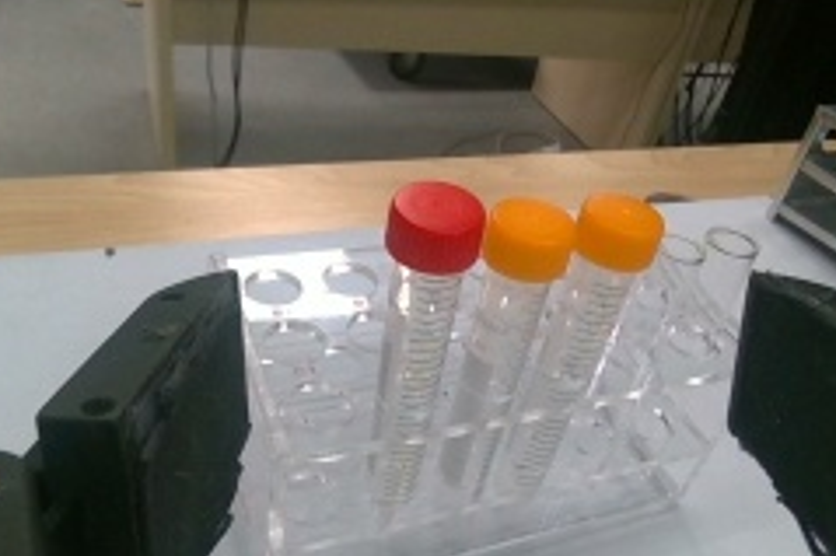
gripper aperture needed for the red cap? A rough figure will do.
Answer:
2 centimetres.
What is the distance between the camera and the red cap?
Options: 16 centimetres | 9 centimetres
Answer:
16 centimetres
